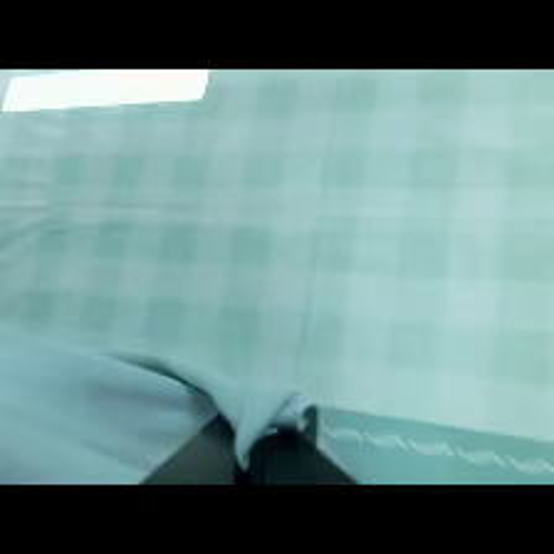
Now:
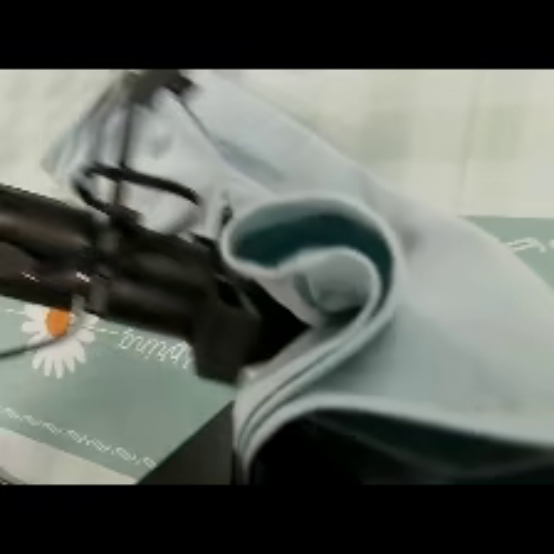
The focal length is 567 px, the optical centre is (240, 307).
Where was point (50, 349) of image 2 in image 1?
out of view
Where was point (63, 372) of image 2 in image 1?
out of view
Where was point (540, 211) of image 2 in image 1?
[355, 400]
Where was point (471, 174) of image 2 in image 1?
[305, 364]
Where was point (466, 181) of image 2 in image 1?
[301, 369]
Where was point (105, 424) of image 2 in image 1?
out of view
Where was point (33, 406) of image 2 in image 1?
out of view
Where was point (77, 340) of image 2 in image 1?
out of view
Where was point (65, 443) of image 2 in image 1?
out of view
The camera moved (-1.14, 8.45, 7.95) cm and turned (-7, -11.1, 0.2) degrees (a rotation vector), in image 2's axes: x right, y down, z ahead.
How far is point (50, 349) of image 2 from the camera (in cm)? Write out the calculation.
Match in image 1: out of view, so can't triangulate
Depth by eye ≈ 62.7 cm
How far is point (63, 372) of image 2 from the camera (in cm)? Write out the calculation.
Match in image 1: out of view, so can't triangulate
Depth by eye ≈ 61.1 cm
